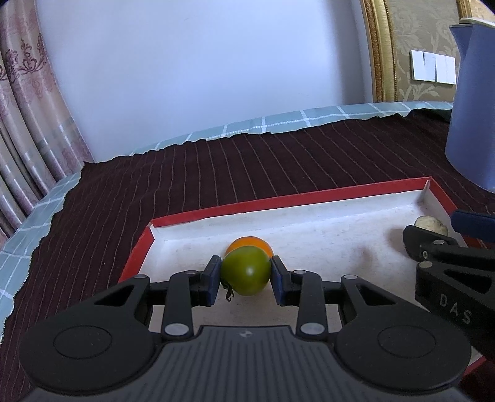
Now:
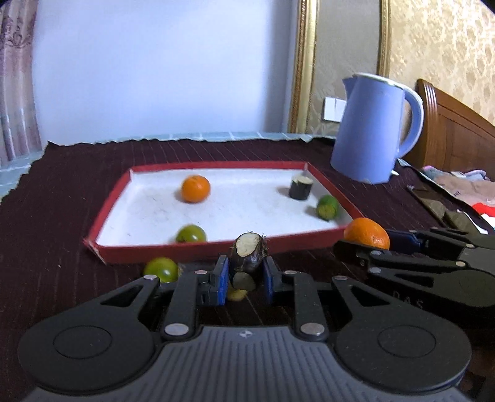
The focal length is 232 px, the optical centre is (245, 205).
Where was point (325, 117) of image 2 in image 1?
[416, 77]
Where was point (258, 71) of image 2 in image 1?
[319, 27]
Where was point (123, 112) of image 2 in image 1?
[170, 104]
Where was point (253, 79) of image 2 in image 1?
[316, 36]
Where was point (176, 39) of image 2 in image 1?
[206, 9]
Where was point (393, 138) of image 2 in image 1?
out of view
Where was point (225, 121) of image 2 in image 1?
[293, 93]
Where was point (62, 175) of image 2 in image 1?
[90, 215]
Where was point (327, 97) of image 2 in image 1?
[413, 51]
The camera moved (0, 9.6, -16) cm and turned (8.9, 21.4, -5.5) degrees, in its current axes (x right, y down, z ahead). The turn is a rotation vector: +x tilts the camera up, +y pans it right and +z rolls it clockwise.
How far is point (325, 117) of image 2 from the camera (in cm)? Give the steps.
In image 1: (416, 77)
Lens distortion: too large to triangulate
Depth by eye: about 80.0 cm
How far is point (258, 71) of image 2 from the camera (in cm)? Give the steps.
In image 1: (319, 27)
Lens distortion: too large to triangulate
Depth by eye: about 79.3 cm
